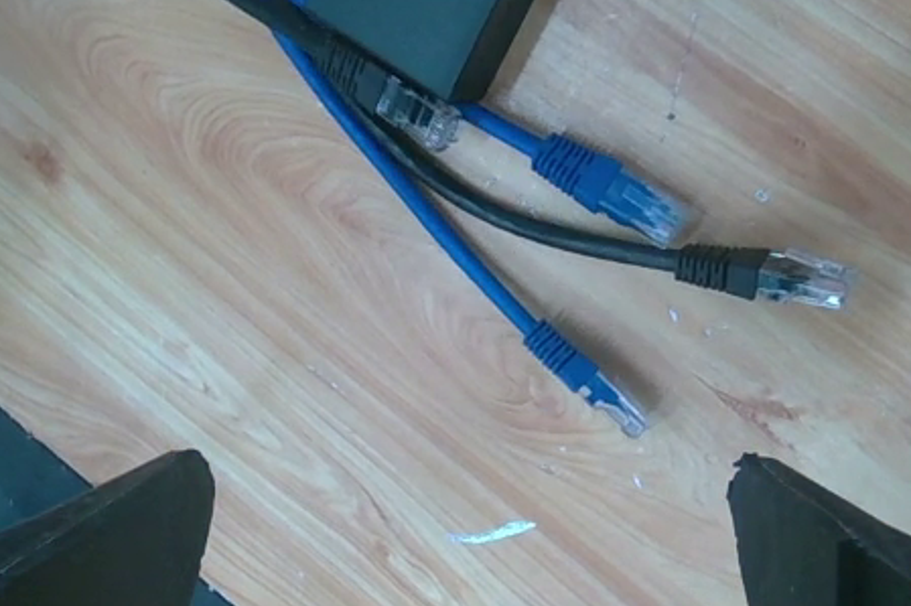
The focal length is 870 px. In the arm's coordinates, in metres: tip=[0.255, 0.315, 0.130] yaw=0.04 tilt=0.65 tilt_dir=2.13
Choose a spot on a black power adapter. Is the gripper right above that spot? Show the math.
Black power adapter: pixel (429, 1)
Where the gripper would land: (620, 311)
Offset right in the picture ~ -0.045 m
Offset up in the picture ~ 0.083 m
Picture right, in the arm's axes = (cos(yaw), sin(yaw)) = (cos(0.04), sin(0.04)) = (0.999, 0.040)
Picture up, in the arm's axes = (-sin(yaw), cos(yaw)) = (-0.040, 0.999)
Move = offset right * picture right + offset up * picture up = -0.045 * (0.999, 0.040) + 0.083 * (-0.040, 0.999) = (-0.048, 0.081) m
Target = tip + move = (0.255, 0.315) + (-0.048, 0.081) = (0.207, 0.396) m
Distance to move = sqrt((-0.048)**2 + 0.081**2) = 0.094 m
Lined up (within 0.02 m)? 0.094 >= 0.02, so no
